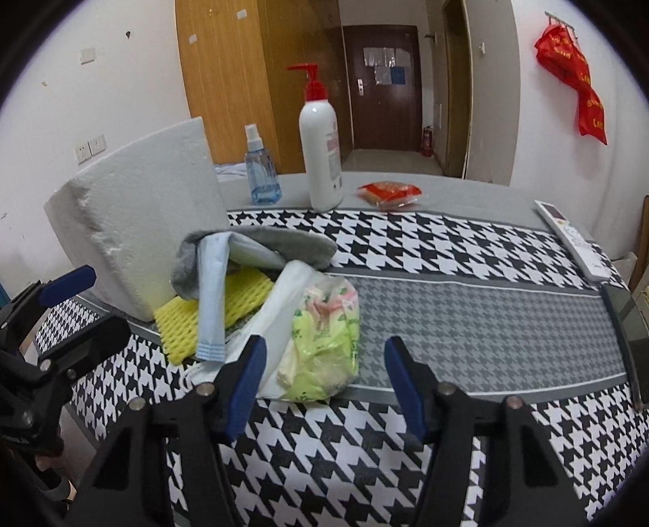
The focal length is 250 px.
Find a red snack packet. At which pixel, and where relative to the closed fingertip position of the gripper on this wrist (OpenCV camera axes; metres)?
[390,193], offset (0.084, -0.144, 0.174)

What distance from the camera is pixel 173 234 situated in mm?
216

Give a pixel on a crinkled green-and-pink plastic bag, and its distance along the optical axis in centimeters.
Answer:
(325, 345), 13.7 centimeters

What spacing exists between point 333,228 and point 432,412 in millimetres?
250

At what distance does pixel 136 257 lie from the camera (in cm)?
17.3

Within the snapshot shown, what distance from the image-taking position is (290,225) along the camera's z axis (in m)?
0.308

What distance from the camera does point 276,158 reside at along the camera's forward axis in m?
1.324

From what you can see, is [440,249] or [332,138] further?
[332,138]

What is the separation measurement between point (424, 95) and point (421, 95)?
0.166ft

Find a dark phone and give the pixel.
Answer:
(633, 337)

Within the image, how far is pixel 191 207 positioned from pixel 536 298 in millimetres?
365

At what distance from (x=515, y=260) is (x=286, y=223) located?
0.929ft

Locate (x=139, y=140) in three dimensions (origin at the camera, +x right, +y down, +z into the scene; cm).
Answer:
(-16.3, -12.0, 14.8)

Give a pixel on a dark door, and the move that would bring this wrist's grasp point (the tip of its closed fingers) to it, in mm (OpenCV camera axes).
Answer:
[381, 85], offset (802, -2715, 2544)

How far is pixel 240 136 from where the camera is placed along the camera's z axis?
4.119 ft

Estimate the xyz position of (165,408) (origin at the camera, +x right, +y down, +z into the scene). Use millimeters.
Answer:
(-55, 46, 64)

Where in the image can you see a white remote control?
(572,239)

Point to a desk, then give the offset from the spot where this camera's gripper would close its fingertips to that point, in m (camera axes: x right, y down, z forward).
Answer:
(467,324), offset (0.109, 0.001, 0.038)

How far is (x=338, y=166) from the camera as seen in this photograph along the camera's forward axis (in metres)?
0.308

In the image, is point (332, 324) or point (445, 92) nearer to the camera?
point (332, 324)

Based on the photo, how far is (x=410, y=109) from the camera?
110.37 inches

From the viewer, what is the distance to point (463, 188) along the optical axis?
35.6 cm
